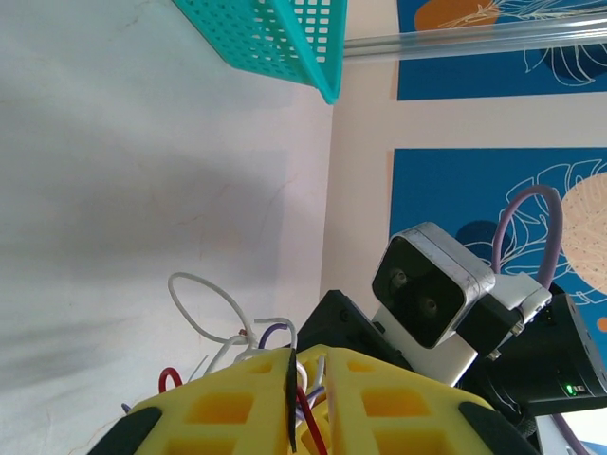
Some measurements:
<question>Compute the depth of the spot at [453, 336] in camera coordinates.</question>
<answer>~0.17 meters</answer>
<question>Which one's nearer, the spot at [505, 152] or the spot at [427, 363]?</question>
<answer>The spot at [427, 363]</answer>
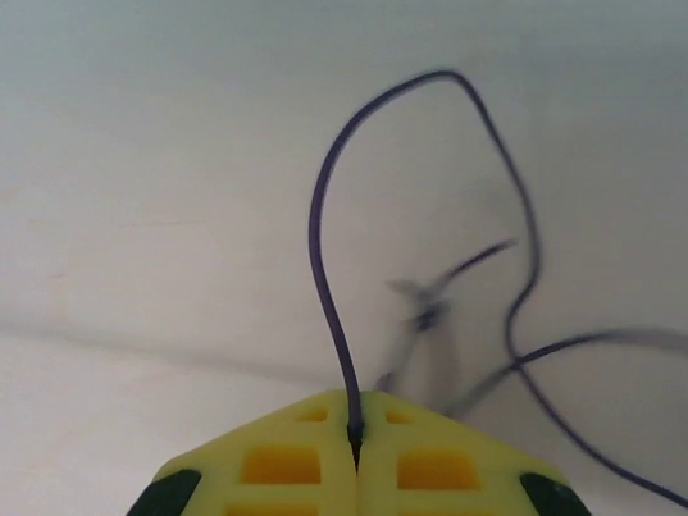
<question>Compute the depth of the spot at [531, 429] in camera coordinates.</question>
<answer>~0.13 meters</answer>
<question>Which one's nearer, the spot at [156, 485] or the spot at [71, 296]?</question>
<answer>The spot at [156, 485]</answer>
